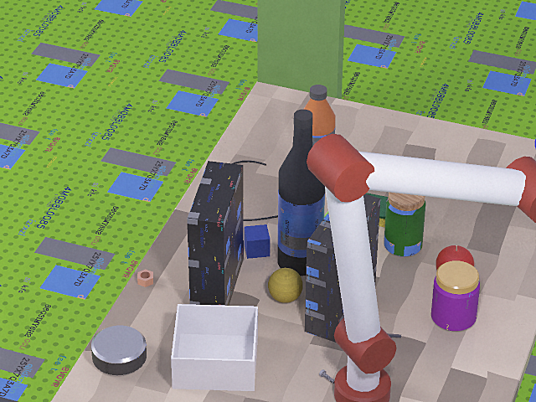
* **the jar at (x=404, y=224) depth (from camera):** 277 centimetres
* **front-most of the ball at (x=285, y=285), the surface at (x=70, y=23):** the ball at (x=285, y=285)
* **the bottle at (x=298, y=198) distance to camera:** 268 centimetres
